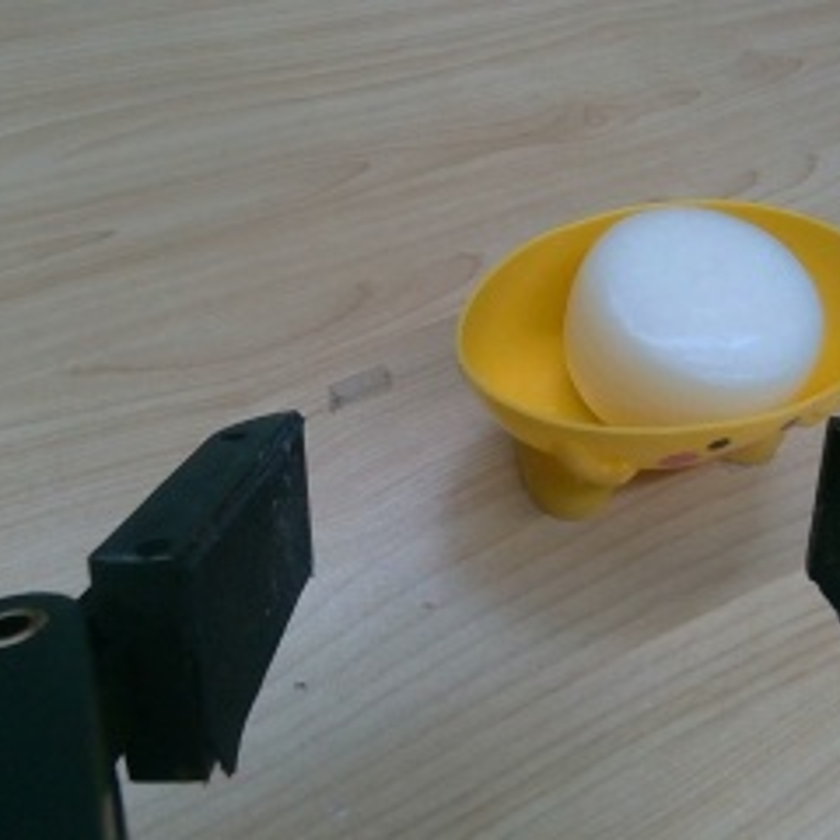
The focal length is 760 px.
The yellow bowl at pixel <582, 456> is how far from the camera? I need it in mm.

~186 mm

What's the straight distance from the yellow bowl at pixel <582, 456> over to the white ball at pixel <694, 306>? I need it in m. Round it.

~0.05 m

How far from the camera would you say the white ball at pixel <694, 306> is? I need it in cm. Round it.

~19 cm

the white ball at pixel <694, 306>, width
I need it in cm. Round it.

~6 cm

